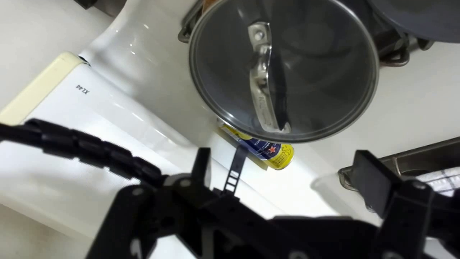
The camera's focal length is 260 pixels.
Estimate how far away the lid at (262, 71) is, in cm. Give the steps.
True size ≈ 16.3 cm
Opposite edges: (191, 71), (377, 71)
Size in pixels = 377 − 191 = 186 px
Distance from the camera = focal length × true size ÷ size in pixels = 260 × 16.3 ÷ 186 = 22.8 cm
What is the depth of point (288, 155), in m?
0.46
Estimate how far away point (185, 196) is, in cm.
10.6
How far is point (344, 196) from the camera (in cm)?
54.7
